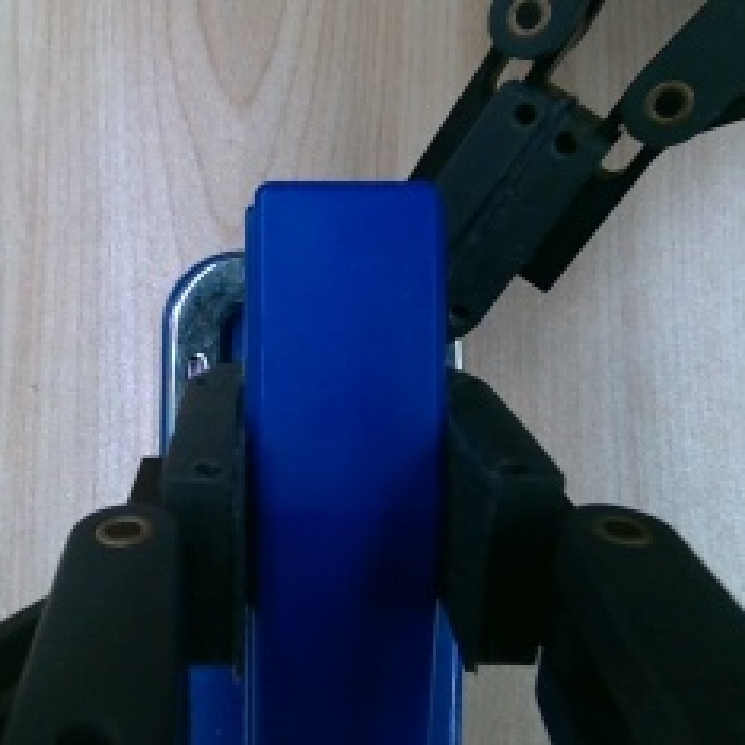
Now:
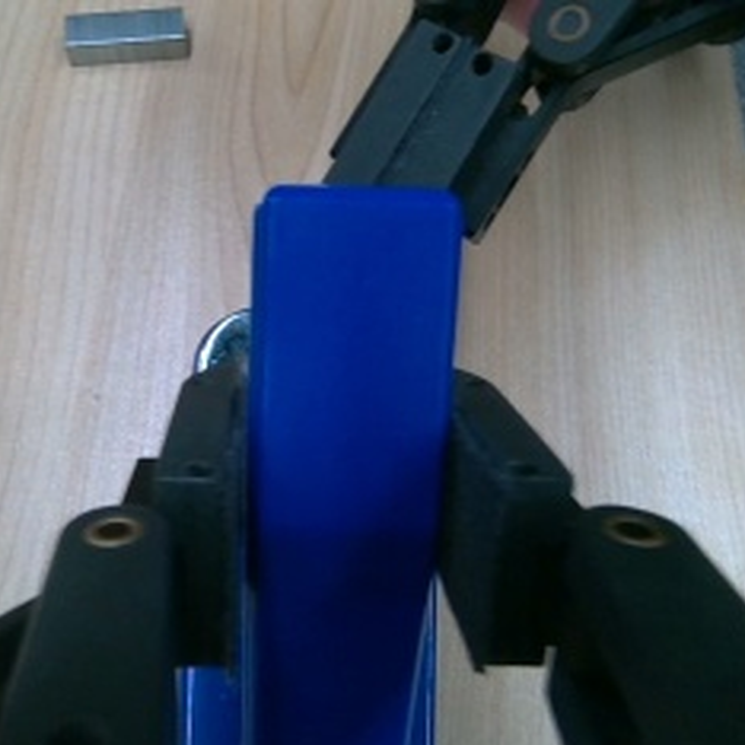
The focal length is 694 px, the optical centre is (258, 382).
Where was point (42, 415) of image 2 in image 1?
out of view
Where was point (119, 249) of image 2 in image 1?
[40, 190]
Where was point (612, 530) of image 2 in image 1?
on the gripper
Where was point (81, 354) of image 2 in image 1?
[9, 335]
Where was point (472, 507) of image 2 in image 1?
on the gripper
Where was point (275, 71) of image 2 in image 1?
out of view
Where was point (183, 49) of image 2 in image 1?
out of view
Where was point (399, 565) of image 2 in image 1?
on the gripper
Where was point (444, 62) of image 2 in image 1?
moved
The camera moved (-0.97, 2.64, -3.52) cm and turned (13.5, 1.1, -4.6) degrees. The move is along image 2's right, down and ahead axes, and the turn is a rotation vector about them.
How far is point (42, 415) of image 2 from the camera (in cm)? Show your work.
In image 1: out of view, so can't triangulate
Estimated depth ≈ 17.0 cm
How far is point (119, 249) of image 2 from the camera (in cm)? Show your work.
In image 1: (40, 190)
Lens distortion: small
With the camera's turn undone = (40, 190) rotated by (-13.5, -1.1, 4.6) degrees = (43, 341)
Disparity in y = 341 - 249 = 92 px
Pixels from centre = 341 - 382 = -41 px
Depth = (focal length * move down - pixels from centre * move ahead) / disparity = (694 * 2.64 - (-41) * (-3.52)) / 92 = (1832.16 - 144.32) / 92 = 1687.84 / 92 = 18.3 cm
